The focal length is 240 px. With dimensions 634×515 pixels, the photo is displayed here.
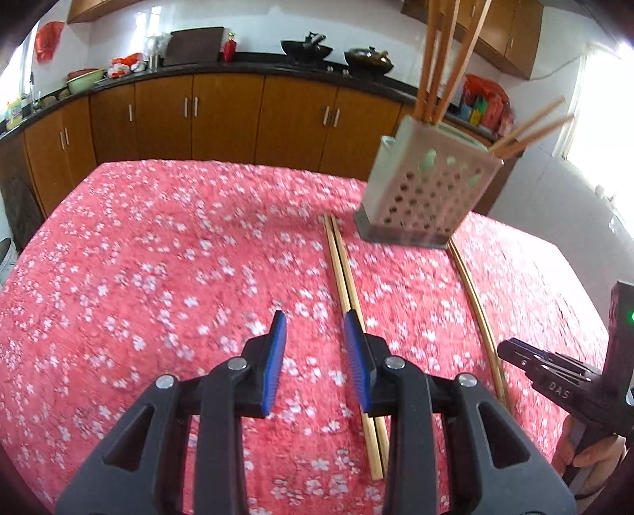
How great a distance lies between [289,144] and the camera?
1.253 meters

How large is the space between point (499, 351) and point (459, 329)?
5.3 cm

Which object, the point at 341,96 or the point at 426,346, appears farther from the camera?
the point at 341,96

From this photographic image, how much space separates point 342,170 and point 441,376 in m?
1.399

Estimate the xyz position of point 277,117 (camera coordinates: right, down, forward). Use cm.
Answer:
(-20.6, -75.1, 112.5)

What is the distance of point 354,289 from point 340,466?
14.3 cm

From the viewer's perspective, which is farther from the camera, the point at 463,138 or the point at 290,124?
the point at 290,124

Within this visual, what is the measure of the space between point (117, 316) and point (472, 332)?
12.87 inches

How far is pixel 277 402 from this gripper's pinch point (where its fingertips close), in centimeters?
6.2

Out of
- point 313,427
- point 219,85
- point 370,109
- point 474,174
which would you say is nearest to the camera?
point 313,427

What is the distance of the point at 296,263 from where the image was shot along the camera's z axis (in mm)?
225

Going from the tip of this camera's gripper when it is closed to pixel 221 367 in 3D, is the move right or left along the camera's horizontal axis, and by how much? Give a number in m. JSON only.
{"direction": "left", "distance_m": 0.032}

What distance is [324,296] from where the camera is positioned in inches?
8.04

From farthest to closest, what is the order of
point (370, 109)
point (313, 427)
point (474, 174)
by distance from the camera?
point (370, 109)
point (474, 174)
point (313, 427)

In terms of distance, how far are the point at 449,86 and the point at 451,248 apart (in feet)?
0.741

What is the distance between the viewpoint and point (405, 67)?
135.1cm

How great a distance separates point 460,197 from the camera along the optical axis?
0.234 m

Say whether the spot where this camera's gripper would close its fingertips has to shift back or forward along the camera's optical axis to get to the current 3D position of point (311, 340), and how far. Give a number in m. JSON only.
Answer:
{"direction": "forward", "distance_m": 0.043}

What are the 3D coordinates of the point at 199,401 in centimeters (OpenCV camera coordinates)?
(-3.7, 4.5, 6.1)

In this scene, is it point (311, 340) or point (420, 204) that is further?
point (420, 204)

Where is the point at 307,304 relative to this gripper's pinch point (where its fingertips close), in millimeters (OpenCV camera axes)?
(-7, 2, 64)

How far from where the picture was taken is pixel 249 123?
3.702 feet

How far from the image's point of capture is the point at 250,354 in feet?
0.273

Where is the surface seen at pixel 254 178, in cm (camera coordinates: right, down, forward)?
(-8.5, -11.1, 31.6)

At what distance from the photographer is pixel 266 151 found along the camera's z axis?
1265 millimetres

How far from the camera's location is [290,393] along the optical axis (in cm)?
14.1

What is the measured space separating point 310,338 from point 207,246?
0.424ft
